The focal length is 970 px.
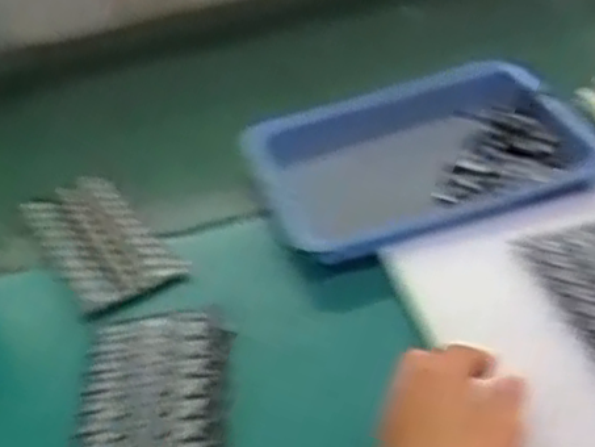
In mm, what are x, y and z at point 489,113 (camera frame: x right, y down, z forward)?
(142, -80, 725)

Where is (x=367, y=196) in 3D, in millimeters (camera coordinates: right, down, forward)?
(48, -18, 673)

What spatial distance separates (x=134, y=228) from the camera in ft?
2.242

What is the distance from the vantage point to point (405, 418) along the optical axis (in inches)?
16.32

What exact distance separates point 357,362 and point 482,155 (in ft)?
0.732

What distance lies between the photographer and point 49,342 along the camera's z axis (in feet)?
2.076

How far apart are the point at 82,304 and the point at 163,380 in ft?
0.385

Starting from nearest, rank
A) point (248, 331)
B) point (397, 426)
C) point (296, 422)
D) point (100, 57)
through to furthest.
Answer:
point (397, 426)
point (296, 422)
point (248, 331)
point (100, 57)

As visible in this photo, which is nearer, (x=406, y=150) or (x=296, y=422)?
(x=296, y=422)

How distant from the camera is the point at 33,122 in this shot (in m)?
1.016

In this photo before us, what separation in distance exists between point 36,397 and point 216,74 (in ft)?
1.643

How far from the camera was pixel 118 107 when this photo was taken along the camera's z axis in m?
1.026

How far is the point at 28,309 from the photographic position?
2.131ft

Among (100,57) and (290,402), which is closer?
(290,402)

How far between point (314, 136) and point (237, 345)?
0.713ft

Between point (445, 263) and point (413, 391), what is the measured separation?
0.541 feet

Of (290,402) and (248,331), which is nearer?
(290,402)

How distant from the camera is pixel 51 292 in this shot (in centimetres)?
65.0

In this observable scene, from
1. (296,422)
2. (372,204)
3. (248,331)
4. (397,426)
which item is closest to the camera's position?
(397,426)

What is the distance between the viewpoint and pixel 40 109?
1011 millimetres

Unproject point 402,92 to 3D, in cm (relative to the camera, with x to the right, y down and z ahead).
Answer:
(8.3, -10.2, 77.3)

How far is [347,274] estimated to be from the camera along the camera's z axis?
1.988ft

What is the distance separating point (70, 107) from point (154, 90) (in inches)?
3.51
